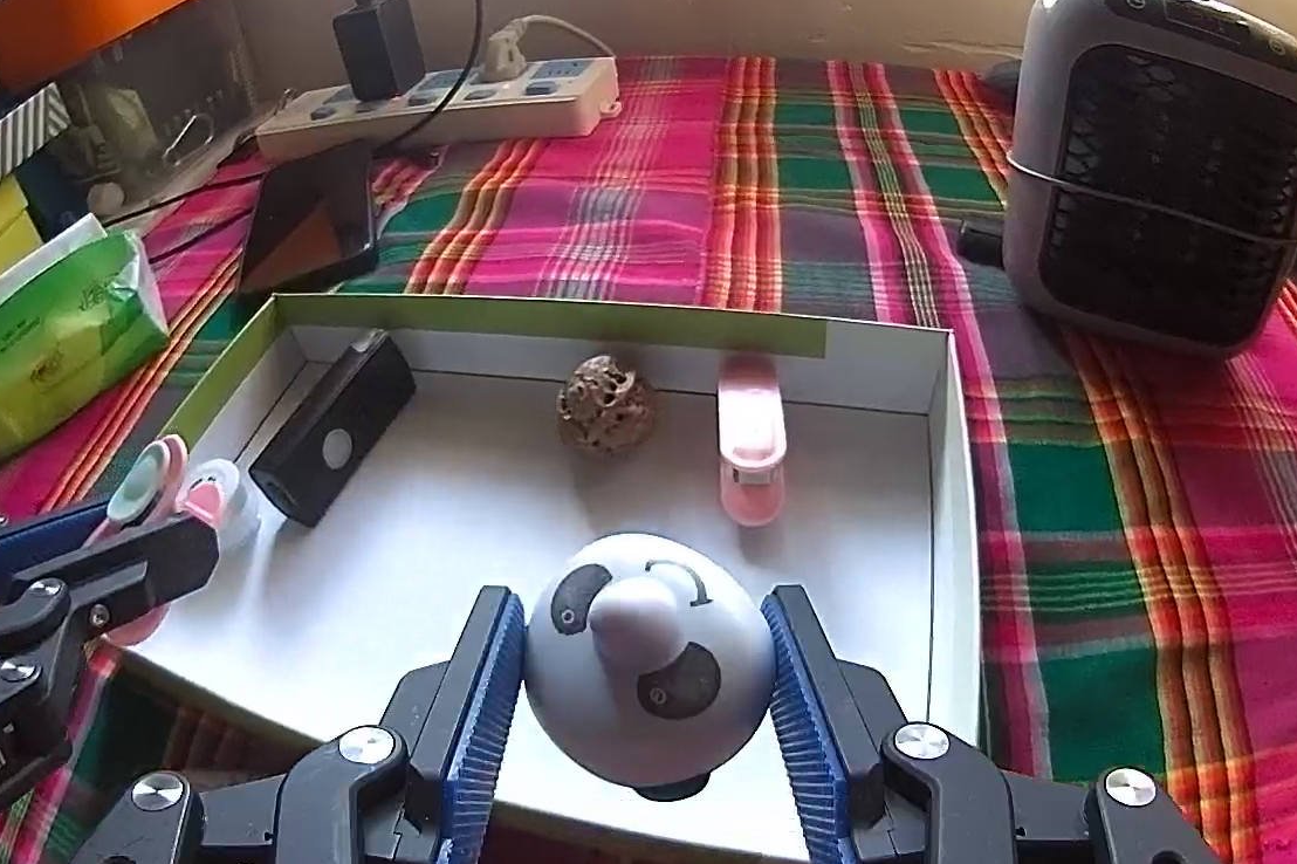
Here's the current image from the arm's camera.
Would it be wrong to say the part of the orange box @ (89, 1) is in the right half of the picture?
Yes
In a camera frame with z pointing forward, is the z-offset from the brown carved ball to the round white panda-faced toy negative or positive?
Negative
Consider two claims. First: the brown carved ball is farther from the lens than the round white panda-faced toy. Second: the round white panda-faced toy is farther from the lens than the brown carved ball. Which one is wrong, the second claim or the first claim?
The second claim
Using screen coordinates where y increases downward, is the dy needed to move a cursor from the round white panda-faced toy to the brown carved ball negative or positive?
Negative
If the image is covered over from the bottom upward, is the round white panda-faced toy hidden before the brown carved ball?
Yes
To back away from the orange box @ (89, 1), should the gripper move toward the right or left side of the image?
Right
